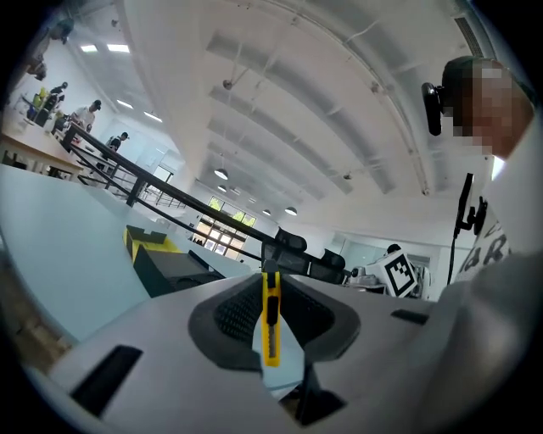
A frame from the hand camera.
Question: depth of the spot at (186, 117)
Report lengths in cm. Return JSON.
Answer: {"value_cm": 256.4}

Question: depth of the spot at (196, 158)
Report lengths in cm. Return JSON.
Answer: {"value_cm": 486.3}

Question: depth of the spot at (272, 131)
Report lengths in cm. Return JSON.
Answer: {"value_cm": 311.9}

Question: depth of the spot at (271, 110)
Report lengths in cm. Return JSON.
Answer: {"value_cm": 252.8}

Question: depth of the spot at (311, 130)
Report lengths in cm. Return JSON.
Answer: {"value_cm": 263.9}

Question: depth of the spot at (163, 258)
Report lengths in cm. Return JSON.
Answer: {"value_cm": 29.2}

